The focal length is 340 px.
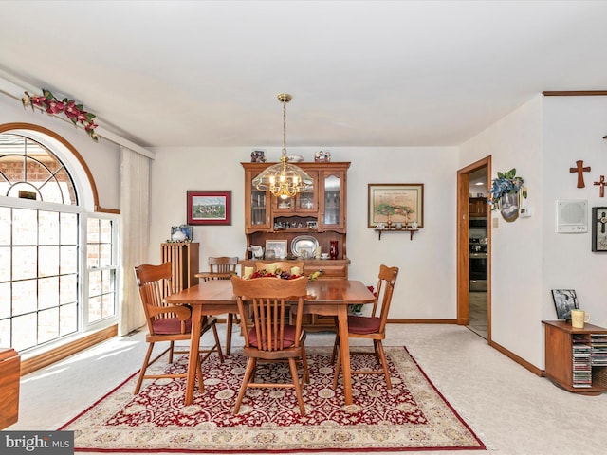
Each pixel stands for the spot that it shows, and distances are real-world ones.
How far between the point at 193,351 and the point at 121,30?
7.10 feet

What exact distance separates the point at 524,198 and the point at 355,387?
235 centimetres

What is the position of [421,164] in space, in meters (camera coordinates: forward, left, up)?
(4.80, -1.67, 0.89)

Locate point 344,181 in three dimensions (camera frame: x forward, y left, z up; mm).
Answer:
(4461, -542, 604)

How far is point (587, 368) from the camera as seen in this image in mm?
2625

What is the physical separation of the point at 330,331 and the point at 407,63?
3.15 m

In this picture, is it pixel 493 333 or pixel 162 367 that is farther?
pixel 493 333

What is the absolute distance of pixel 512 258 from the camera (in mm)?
3432

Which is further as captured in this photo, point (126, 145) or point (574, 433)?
point (126, 145)

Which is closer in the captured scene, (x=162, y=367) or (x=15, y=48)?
(x=15, y=48)

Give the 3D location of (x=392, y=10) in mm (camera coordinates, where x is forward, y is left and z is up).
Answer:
(1869, -488, 1193)

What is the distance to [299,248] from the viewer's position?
15.7 ft

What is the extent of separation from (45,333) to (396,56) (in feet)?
13.3

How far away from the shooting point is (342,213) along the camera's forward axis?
14.7 ft

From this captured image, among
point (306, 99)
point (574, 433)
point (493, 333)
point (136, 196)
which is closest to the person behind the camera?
point (574, 433)

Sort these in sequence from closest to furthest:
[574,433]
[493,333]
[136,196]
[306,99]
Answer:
[574,433] → [306,99] → [493,333] → [136,196]

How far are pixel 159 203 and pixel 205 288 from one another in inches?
96.0

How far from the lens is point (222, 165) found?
487 cm

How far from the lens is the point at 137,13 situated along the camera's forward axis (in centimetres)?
191

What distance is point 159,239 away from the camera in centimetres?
488

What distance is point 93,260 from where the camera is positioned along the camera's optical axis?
4.00 m

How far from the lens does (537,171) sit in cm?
304

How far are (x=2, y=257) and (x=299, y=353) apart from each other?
107 inches
